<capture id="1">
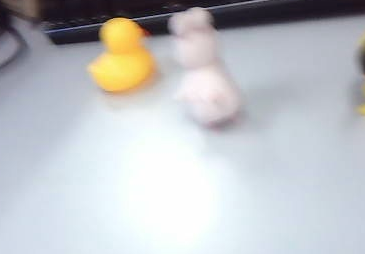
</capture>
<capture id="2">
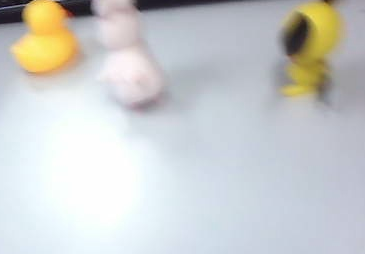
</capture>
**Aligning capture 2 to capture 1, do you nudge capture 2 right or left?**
Right.

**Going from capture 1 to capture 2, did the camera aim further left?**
No.

